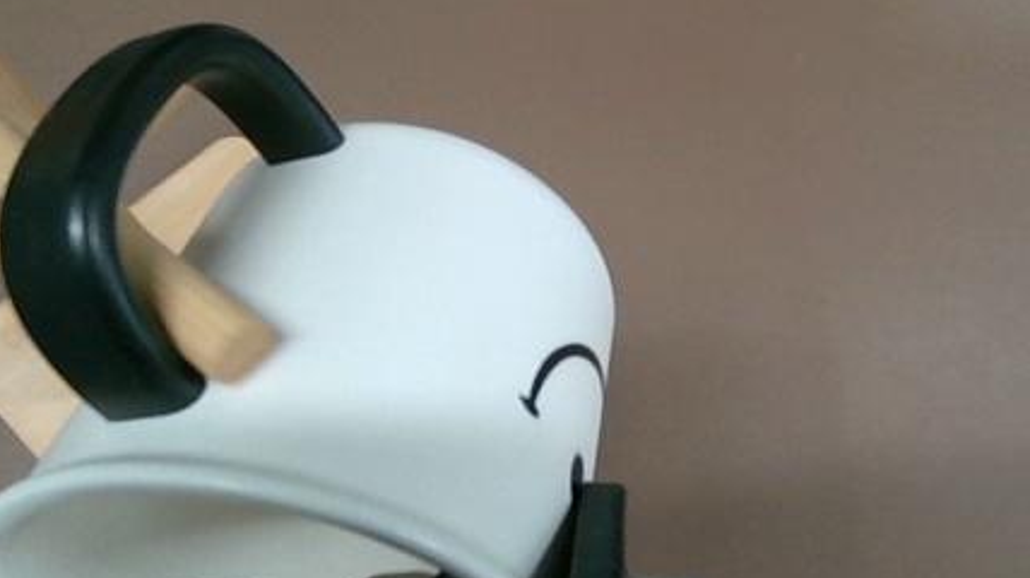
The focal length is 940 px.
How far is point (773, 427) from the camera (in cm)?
47.9
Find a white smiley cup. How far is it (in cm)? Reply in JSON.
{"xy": [412, 429], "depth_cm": 12.5}
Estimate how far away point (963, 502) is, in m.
0.486
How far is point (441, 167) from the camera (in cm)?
16.4
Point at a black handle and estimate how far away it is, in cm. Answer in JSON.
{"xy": [87, 321], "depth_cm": 10.9}
